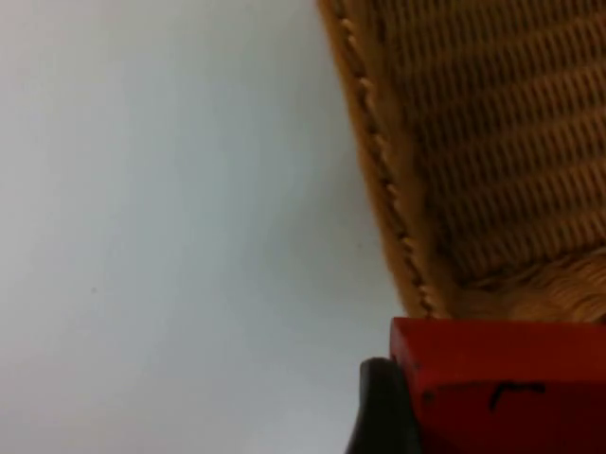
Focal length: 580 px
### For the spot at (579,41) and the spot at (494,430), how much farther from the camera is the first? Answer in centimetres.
21.0

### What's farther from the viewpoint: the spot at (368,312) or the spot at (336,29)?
spot at (368,312)

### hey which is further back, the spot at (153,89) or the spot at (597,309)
spot at (153,89)

